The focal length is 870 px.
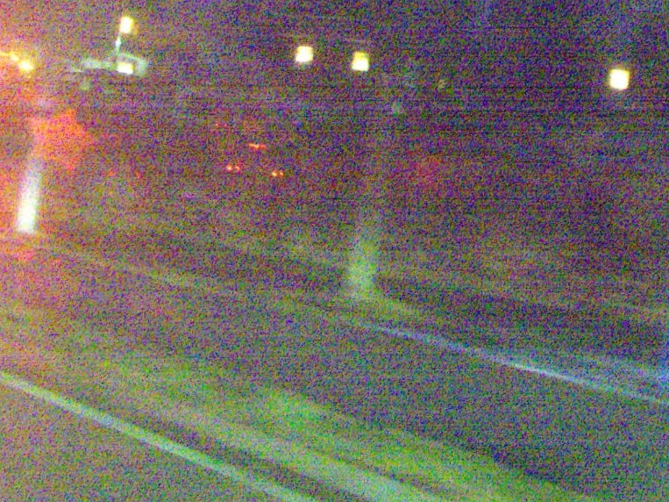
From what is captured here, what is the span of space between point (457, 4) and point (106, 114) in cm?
1327

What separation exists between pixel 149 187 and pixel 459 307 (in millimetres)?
9608

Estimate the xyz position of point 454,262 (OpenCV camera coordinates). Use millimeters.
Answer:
(2406, 228, 17189)

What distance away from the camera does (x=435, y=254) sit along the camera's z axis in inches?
688

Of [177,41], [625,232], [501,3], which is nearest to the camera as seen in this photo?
[501,3]

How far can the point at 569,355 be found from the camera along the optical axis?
31.7 ft

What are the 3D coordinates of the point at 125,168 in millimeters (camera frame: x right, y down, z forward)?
(-4628, -1845, 21366)

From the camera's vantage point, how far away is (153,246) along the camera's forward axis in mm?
17757

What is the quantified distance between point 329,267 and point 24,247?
6984mm

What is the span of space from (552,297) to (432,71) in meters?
6.56

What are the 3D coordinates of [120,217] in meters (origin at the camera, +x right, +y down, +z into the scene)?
(-4.71, -0.78, 21.24)

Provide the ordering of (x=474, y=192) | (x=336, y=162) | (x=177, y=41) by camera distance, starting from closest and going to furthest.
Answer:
(x=474, y=192), (x=336, y=162), (x=177, y=41)

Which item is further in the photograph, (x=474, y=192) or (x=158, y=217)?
(x=158, y=217)

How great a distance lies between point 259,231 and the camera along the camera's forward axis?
19.4 meters

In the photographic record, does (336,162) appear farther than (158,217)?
No

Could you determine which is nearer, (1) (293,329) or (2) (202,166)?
(1) (293,329)

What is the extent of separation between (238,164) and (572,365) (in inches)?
479

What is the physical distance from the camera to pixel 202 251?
1828 cm

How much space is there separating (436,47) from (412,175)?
6.49 m

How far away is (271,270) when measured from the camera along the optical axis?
1563cm

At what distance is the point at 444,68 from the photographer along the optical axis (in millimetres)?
11249

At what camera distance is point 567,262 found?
16085mm

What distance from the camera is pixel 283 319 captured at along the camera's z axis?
9.23 meters
